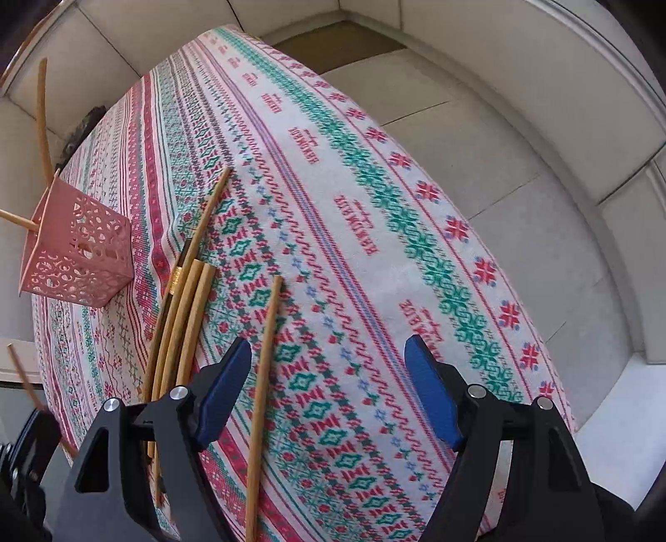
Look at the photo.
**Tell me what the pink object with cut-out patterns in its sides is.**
It is a small pink basket or holder with a lacy cut-out design.

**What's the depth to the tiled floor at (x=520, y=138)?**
17.7 inches

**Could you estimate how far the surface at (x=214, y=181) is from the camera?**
6.7 inches

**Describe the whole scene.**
Several thin wooden-looking sticks lie on a patterned cloth, near a pink perforated container with more sticks in it. Black gripper parts with blue pads reach in from the bottom of the view. Pale floor tiles and light-coloured panels are visible beyond the edge of the cloth.

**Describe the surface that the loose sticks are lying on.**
They are lying on a white cloth with bands of red, green and purple patterns, spread over a surface with a curved edge.

